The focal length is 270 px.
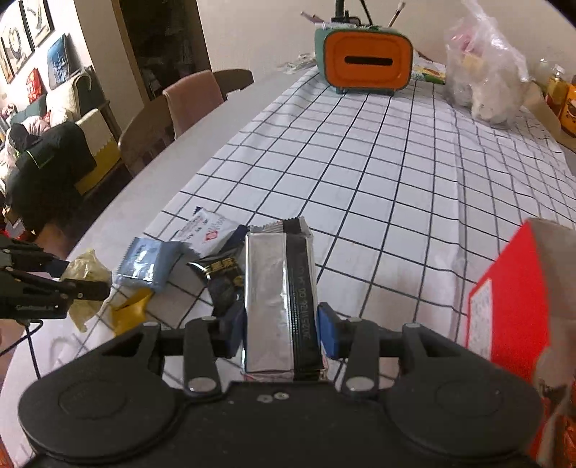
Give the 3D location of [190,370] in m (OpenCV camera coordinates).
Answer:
(-0.024, 0.032, 0.061)

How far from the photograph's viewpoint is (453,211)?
0.897ft

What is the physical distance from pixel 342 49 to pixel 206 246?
0.444 meters

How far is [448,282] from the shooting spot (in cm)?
22.1

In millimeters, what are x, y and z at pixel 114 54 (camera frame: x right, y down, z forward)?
(-1196, -1351, 1248)

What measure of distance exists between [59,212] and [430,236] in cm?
178.2

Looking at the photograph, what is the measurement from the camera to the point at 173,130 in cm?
62.2

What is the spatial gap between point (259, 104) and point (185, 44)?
106.61 inches

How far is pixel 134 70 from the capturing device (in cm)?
147.9

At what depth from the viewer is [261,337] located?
4.67 inches

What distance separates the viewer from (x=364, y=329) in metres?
0.085

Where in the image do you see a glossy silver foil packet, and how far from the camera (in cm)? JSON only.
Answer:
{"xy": [279, 288], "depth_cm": 13.3}

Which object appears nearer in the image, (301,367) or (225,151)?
(301,367)

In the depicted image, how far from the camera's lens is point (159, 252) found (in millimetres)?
244

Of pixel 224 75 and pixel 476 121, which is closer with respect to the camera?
pixel 476 121

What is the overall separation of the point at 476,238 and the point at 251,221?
0.259 meters

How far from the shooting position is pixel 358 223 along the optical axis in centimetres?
27.7

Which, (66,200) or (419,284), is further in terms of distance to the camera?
(66,200)
